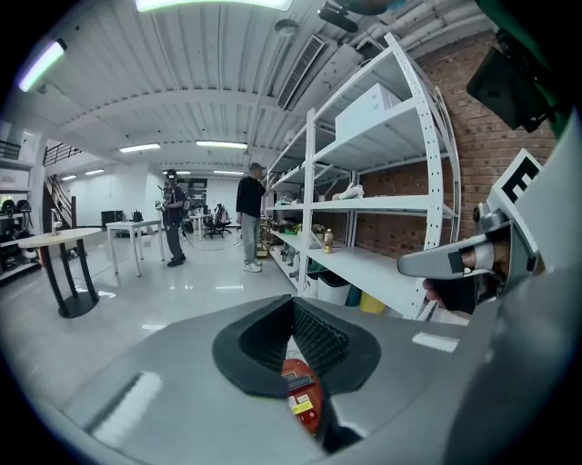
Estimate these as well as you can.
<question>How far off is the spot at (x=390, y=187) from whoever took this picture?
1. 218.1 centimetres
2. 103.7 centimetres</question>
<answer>2. 103.7 centimetres</answer>
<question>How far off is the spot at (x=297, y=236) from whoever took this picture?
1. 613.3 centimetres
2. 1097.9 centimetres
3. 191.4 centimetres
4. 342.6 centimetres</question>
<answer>3. 191.4 centimetres</answer>
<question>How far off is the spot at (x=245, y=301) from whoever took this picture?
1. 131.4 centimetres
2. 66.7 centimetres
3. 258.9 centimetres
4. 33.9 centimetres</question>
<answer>1. 131.4 centimetres</answer>
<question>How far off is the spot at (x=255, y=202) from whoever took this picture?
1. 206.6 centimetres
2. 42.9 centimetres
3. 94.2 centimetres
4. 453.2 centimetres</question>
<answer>1. 206.6 centimetres</answer>
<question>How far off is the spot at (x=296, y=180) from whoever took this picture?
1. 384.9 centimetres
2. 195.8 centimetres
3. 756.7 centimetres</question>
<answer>2. 195.8 centimetres</answer>
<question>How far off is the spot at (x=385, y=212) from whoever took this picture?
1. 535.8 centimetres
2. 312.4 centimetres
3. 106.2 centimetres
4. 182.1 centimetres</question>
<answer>3. 106.2 centimetres</answer>
